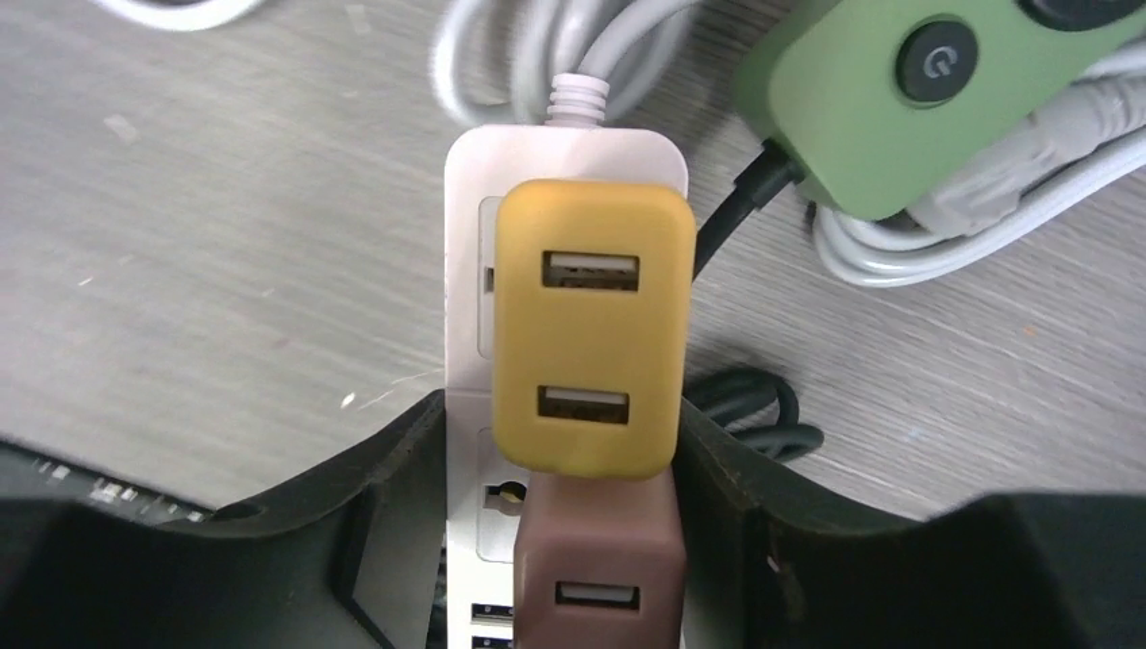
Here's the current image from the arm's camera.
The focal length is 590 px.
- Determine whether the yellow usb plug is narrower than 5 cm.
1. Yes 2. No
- 1
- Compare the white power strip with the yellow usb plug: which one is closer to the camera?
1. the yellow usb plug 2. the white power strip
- 1
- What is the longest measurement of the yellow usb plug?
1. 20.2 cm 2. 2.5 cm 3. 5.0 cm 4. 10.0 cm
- 3
